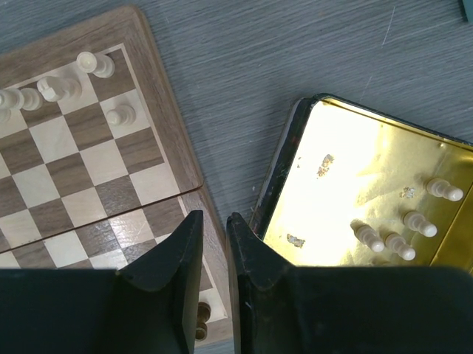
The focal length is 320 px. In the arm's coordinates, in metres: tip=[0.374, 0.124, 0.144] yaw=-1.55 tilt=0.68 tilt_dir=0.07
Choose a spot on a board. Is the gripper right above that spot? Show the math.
Board: at (54, 195)
Going straight down, the gripper lands at: (221, 172)
Offset right in the image ≈ -0.136 m
Offset up in the image ≈ -0.014 m
Image right, in the arm's axes = (cos(yaw), sin(yaw)) = (cos(-1.55), sin(-1.55)) = (0.021, -1.000)
Image up, in the arm's axes = (-sin(yaw), cos(yaw)) = (1.000, 0.021)
Move = offset right · image right + offset up · image up = -0.136 · (0.021, -1.000) + (-0.014) · (1.000, 0.021) = (-0.017, 0.136) m
Goal = tip + move = (0.374, 0.124) + (-0.017, 0.136) = (0.357, 0.260) m
Distance to move = √((-0.017)² + 0.136²) = 0.137 m
Lined up (within 0.02 m)? 0.137 ≥ 0.02, so no
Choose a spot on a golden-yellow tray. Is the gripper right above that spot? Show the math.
Golden-yellow tray: at (357, 162)
Going straight down, the gripper lands at: (221, 172)
Offset right in the image ≈ 0.115 m
Offset up in the image ≈ 0.010 m
Image right, in the arm's axes = (cos(yaw), sin(yaw)) = (cos(-1.55), sin(-1.55)) = (0.021, -1.000)
Image up, in the arm's axes = (-sin(yaw), cos(yaw)) = (1.000, 0.021)
Move = offset right · image right + offset up · image up = 0.115 · (0.021, -1.000) + 0.010 · (1.000, 0.021) = (0.012, -0.115) m
Goal = tip + move = (0.374, 0.124) + (0.012, -0.115) = (0.386, 0.009) m
Distance to move = √(0.012² + (-0.115)²) = 0.116 m
Lined up (within 0.02 m)? 0.116 ≥ 0.02, so no
